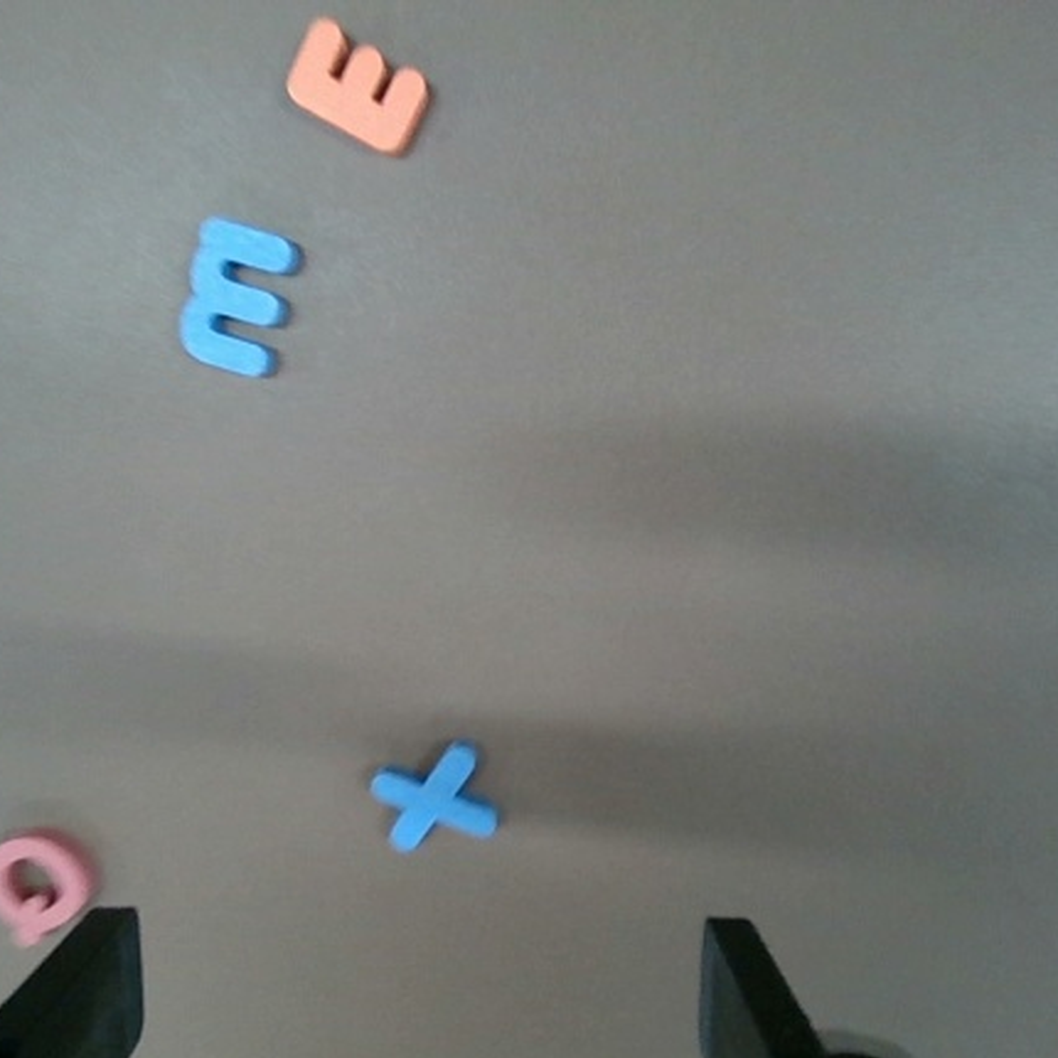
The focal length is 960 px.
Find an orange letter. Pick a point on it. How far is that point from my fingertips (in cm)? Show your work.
Where the fingertips would meet: pixel (422, 961), depth: about 16.4 cm
Orange letter: pixel (345, 87), depth: about 23.3 cm
Ahead = object depth - fingertip depth = 23.3 - 16.4 = 6.9 cm
Right of the fingertips: about -2.3 cm
Down from the fingertips: about -18.9 cm
Total distance = sqrt(ahead^2 + right^2 + down^2) = sqrt(6.9^2 + (-2.3)^2 + (-18.9)^2) = 20.3 cm
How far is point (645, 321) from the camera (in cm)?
24.9
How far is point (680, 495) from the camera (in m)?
0.260
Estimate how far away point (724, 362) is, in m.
0.251
